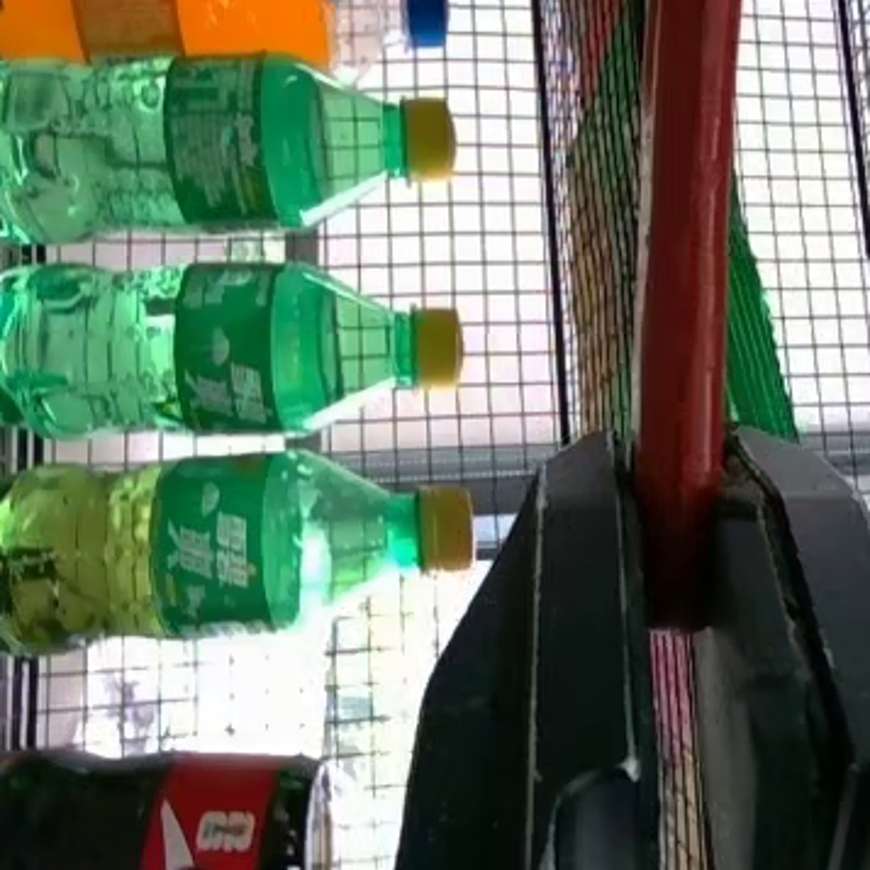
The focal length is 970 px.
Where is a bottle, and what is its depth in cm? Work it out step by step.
Pixel: (162, 142)
Opposite edges: (199, 63), (205, 228)
Apparent span = sqrt((205 - 199)^2 + (228 - 63)^2) = 165 px
Physical span ≈ 5.4 cm
Distance = focal length * physical span / apparent span = 970 * 5.4 / 165 = 31.7 cm
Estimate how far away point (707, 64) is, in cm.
8.2
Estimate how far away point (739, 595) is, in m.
0.070
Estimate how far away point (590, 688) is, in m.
0.063
